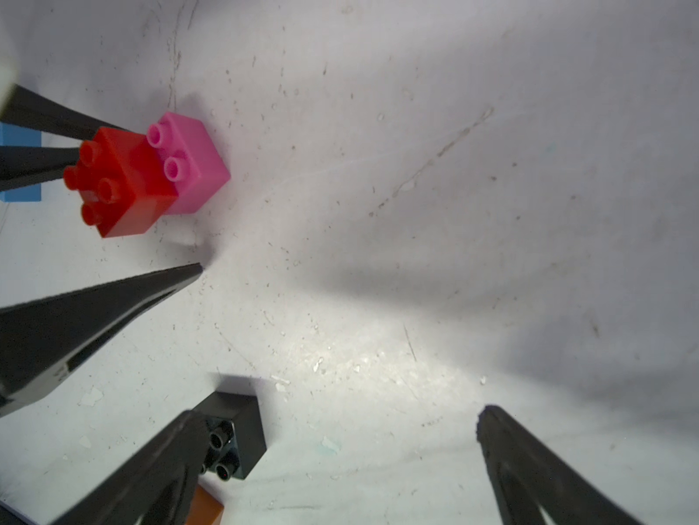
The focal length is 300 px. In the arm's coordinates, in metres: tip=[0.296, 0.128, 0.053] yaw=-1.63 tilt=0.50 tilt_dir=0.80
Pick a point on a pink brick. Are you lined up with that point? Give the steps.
Pink brick: at (178, 137)
Where the gripper would land: (373, 364)
Offset right in the image ≈ -0.083 m
Offset up in the image ≈ 0.092 m
Image right, in the arm's axes = (cos(yaw), sin(yaw)) = (cos(-1.63), sin(-1.63)) = (-0.059, -0.998)
Image up, in the arm's axes = (-sin(yaw), cos(yaw)) = (0.998, -0.059)
Move = offset right × image right + offset up × image up = -0.083 × (-0.059, -0.998) + 0.092 × (0.998, -0.059) = (0.097, 0.077) m
Target = tip + move = (0.296, 0.128) + (0.097, 0.077) = (0.393, 0.205) m
Length of the move = √(0.097² + 0.077²) = 0.124 m
Lined up (within 0.02 m)? 0.124 ≥ 0.02, so no
